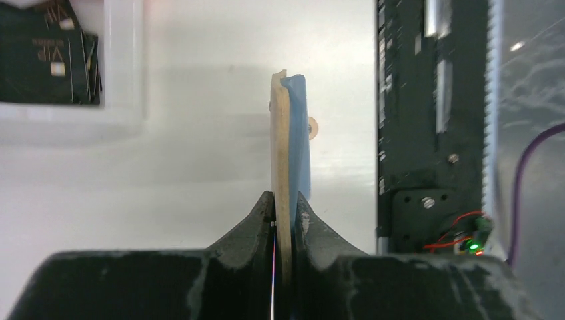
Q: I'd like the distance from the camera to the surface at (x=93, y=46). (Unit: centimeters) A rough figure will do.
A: About 25 centimeters
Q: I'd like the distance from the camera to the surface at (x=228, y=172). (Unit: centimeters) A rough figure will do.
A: About 28 centimeters
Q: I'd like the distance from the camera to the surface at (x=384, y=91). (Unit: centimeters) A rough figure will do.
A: About 29 centimeters
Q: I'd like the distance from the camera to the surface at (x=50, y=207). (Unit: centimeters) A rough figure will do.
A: About 27 centimeters
